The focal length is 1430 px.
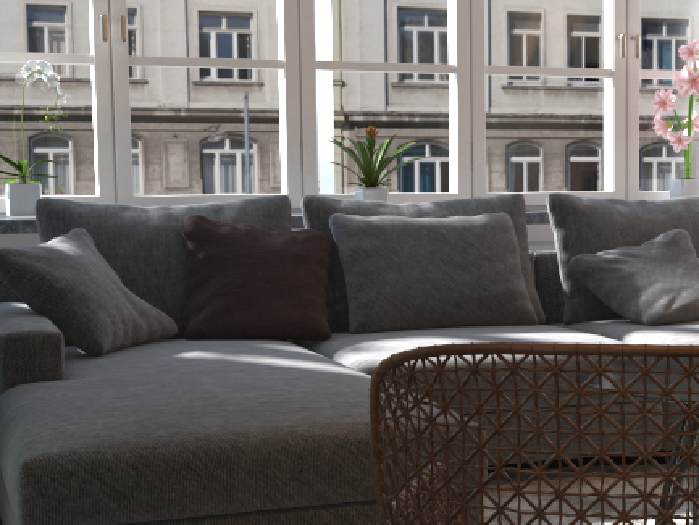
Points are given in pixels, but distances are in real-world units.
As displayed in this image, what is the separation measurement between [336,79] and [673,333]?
5221 cm

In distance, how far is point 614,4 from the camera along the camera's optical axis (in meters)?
5.83

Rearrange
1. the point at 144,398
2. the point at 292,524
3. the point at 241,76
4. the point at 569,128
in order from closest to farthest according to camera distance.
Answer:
the point at 292,524, the point at 144,398, the point at 569,128, the point at 241,76

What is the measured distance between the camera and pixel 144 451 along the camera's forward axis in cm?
288

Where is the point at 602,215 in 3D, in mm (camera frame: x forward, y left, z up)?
(5169, -925, 173)

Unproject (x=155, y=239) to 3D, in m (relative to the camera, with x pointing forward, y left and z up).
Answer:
(4.68, 0.61, 0.07)

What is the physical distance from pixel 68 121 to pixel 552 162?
1985cm

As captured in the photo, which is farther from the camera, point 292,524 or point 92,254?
point 92,254

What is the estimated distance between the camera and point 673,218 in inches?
206

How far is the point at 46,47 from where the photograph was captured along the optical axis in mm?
59820

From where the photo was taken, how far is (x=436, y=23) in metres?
55.4

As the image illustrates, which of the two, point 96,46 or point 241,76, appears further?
point 241,76

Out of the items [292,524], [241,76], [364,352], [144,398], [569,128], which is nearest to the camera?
[292,524]

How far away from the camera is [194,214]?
15.8 ft

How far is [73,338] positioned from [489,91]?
51.6 meters

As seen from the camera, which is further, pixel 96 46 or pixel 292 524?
pixel 96 46

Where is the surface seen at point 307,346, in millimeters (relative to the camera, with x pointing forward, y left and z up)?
(4670, 133, -273)

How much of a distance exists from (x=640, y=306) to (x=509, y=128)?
5060 centimetres

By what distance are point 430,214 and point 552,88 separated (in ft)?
165

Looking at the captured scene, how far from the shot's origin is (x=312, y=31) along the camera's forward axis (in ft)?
18.0

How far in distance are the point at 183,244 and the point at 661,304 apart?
160 centimetres

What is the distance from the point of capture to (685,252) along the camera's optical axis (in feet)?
16.7

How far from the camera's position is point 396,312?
4.68 metres
